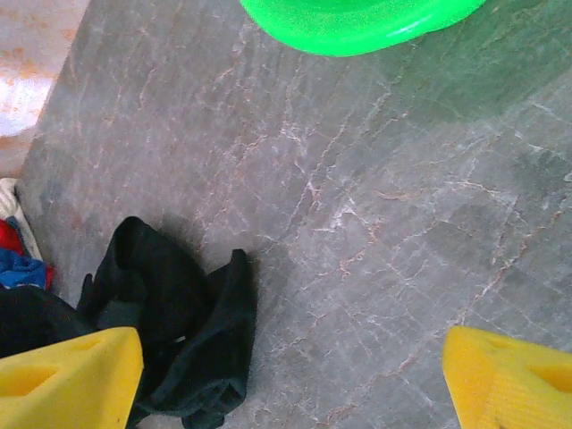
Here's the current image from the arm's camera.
By my estimate, point (307,26) is 0.122 m from the camera.
By my estimate, point (365,248) is 0.221 m from the camera.
By my estimate, point (8,113) is 0.486 m from the camera.
By my estimate, point (195,207) is 0.312 m from the camera.
By my estimate, point (270,266) is 0.268 m from the camera.
By my estimate, point (22,269) is 0.469 m from the camera.
A straight line from point (195,207) to point (307,26) would be 0.220 m long.
Point (63,396) lies at roughly 0.064 m from the camera.
